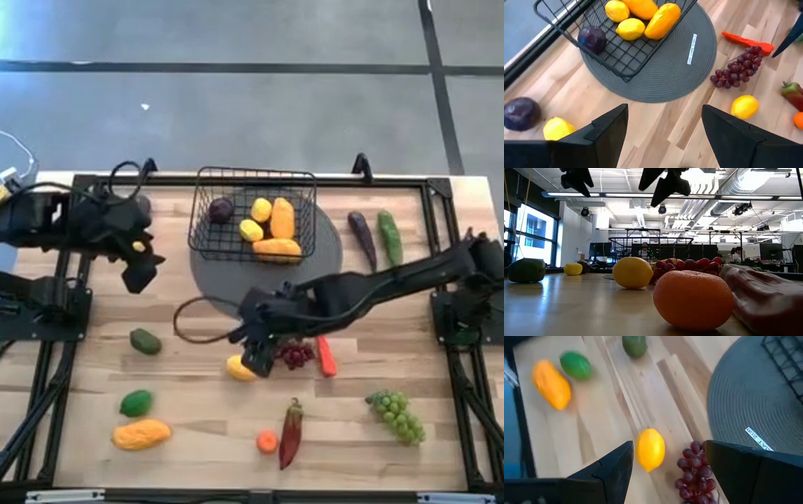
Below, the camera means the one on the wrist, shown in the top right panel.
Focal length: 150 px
Relative move from jaws to the purple plum at [591, 39], in inches? Reply in plain English.
Answer: To get to the purple plum at [591, 39]: 5.8 in to the left, 1.5 in up and 9.7 in forward.
